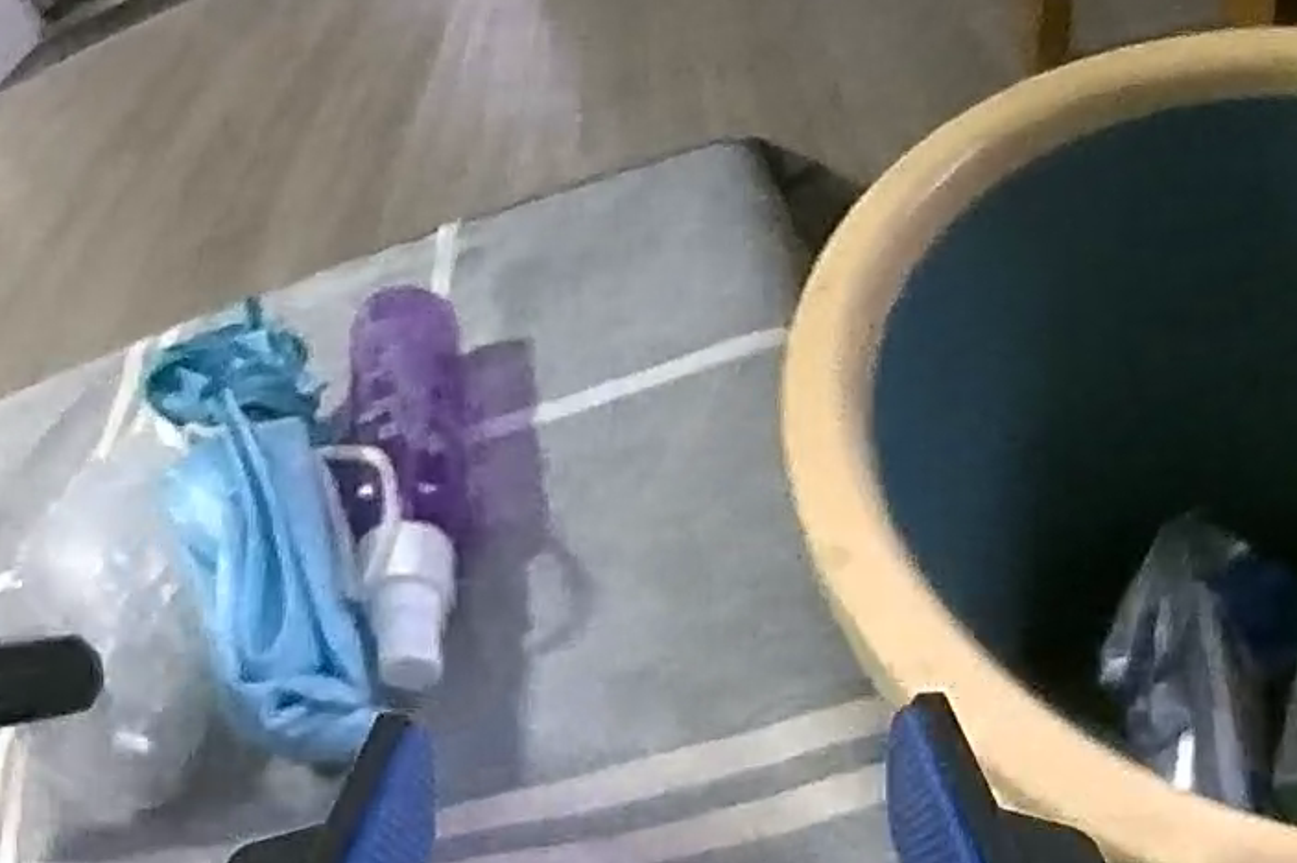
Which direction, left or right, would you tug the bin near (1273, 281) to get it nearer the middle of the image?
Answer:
left
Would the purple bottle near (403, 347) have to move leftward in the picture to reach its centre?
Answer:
no
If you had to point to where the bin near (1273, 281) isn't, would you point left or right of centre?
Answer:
left
